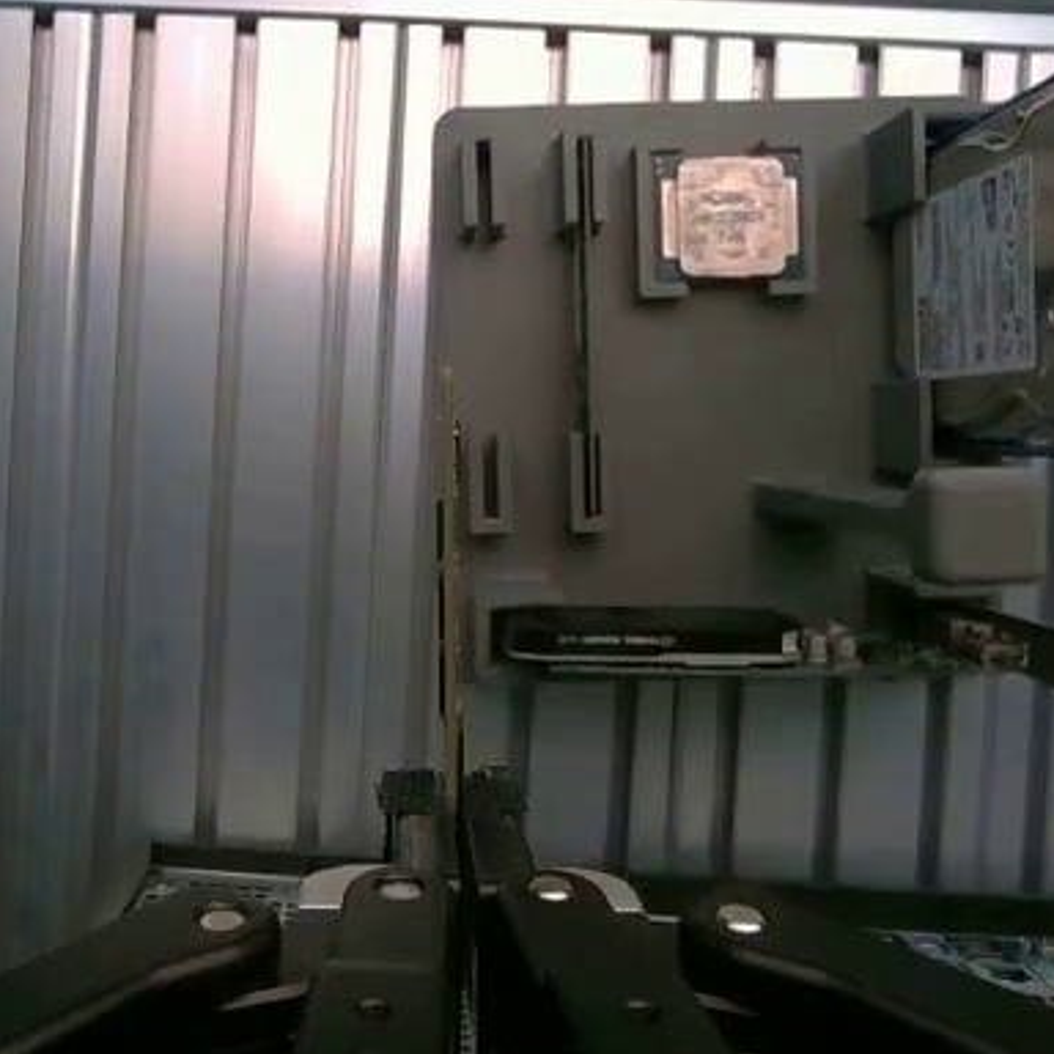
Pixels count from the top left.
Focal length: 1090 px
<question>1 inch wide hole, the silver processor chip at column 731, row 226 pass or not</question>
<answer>No</answer>
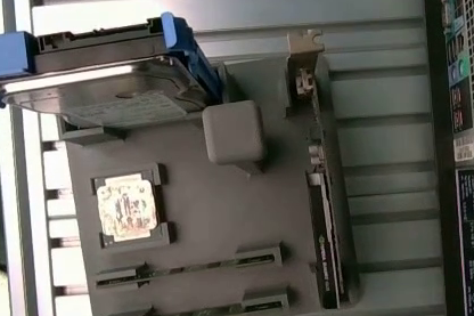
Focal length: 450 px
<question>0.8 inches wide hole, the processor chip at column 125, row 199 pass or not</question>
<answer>No</answer>
